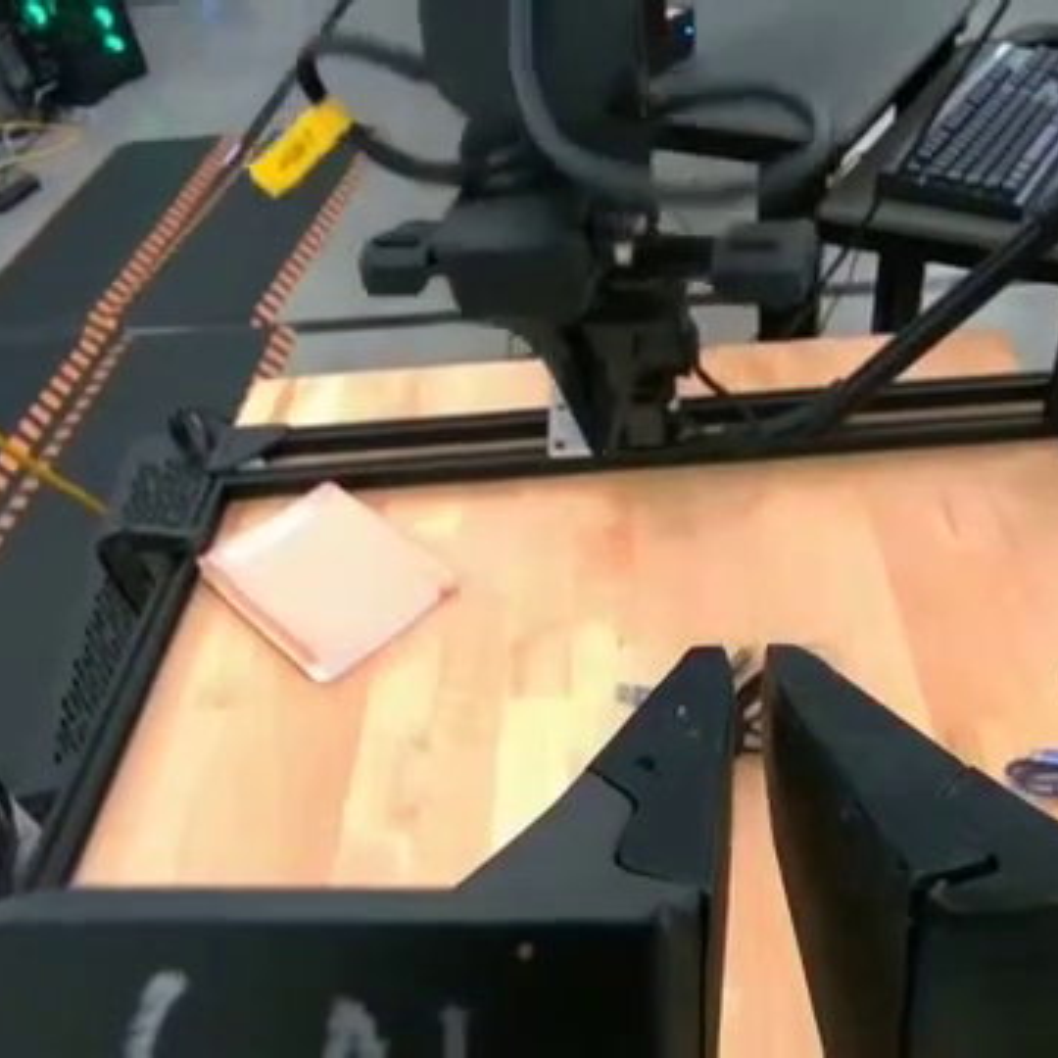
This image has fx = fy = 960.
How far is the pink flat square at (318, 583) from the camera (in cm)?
76.0
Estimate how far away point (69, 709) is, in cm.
102.9
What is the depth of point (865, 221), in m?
1.011
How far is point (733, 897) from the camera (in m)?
0.544
